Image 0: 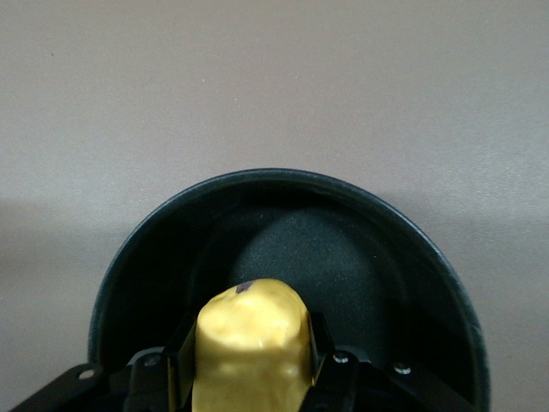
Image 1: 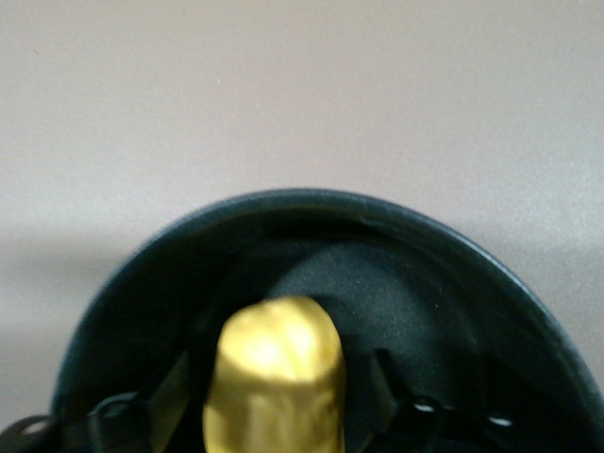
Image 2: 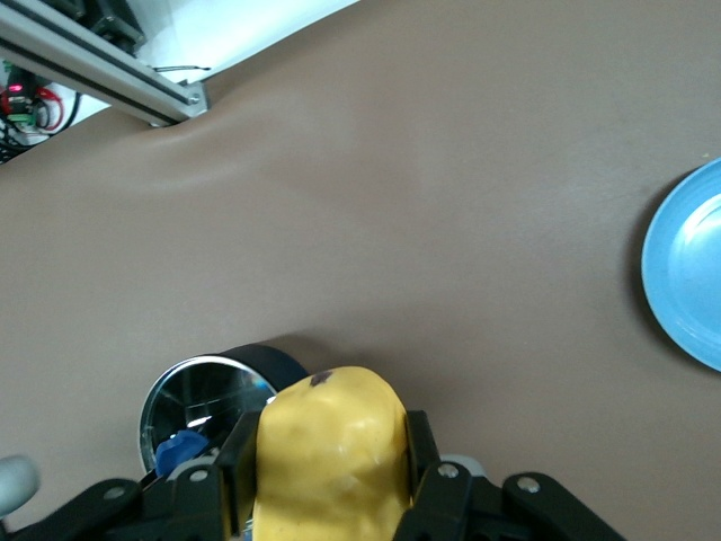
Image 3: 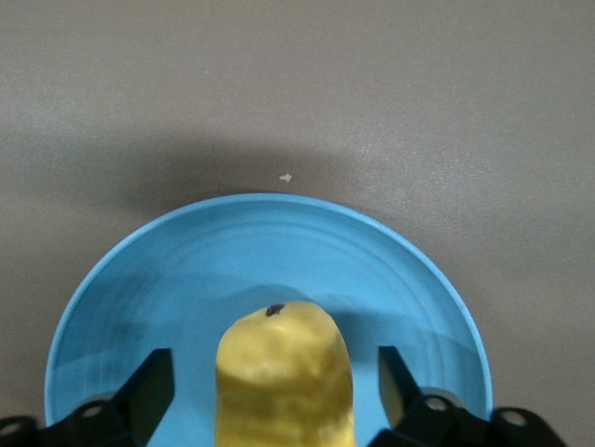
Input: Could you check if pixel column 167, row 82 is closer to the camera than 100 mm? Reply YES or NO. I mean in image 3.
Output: NO
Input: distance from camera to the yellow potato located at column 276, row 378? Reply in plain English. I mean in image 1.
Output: The depth is 147 mm.
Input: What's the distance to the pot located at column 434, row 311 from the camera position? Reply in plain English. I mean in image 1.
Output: Approximately 175 mm.
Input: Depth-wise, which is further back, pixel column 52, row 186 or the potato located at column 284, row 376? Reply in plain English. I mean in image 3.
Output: Pixel column 52, row 186, by depth.
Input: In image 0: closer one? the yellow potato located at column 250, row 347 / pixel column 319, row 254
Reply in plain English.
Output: The yellow potato located at column 250, row 347 is closest.
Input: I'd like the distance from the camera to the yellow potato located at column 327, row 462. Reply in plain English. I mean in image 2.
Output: 126 mm.
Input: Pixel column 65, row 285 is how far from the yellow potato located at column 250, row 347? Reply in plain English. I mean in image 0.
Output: That's roughly 192 mm.
